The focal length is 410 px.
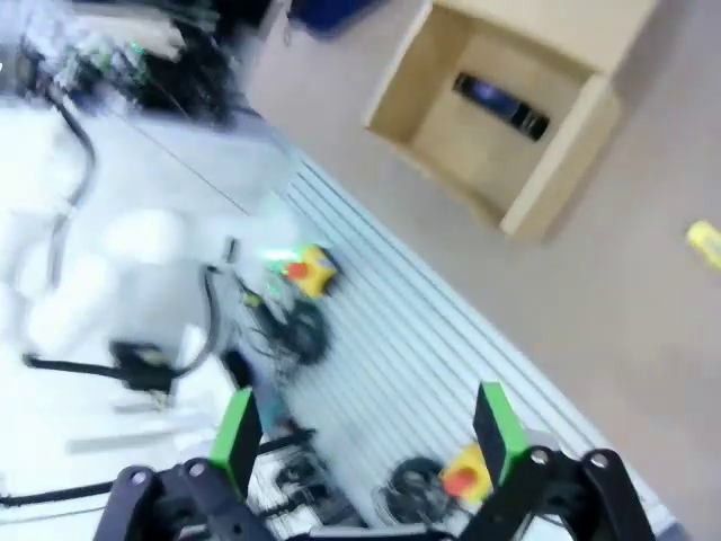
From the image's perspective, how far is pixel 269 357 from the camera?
104.2 centimetres

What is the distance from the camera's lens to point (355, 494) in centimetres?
85.1

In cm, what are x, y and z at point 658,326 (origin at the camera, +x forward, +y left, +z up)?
(32.9, -29.6, -4.7)

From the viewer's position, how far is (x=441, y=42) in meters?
0.442

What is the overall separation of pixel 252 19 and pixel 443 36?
5.285ft

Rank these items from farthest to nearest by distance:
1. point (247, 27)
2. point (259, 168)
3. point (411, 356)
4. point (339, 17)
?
point (259, 168)
point (247, 27)
point (411, 356)
point (339, 17)

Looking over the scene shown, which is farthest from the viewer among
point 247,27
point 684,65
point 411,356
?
point 247,27

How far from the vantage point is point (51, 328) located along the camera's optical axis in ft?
1.864

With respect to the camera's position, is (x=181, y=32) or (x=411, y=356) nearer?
(x=411, y=356)

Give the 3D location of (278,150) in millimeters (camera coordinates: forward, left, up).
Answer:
(2209, 468, 730)

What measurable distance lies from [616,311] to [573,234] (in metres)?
0.093

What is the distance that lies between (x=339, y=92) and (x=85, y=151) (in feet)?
1.878

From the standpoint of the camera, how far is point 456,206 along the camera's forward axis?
49.5 centimetres

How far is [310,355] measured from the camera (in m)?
0.905

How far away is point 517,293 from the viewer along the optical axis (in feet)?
1.453

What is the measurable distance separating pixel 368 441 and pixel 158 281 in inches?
70.04

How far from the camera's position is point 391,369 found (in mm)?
759

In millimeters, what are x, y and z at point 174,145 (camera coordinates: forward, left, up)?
(1745, 897, 637)

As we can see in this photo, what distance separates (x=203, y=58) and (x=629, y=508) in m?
2.729

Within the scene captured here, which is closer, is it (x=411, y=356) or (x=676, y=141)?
(x=676, y=141)

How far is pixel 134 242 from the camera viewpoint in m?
0.658

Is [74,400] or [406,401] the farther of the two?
[74,400]

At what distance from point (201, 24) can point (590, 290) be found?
1.821 metres
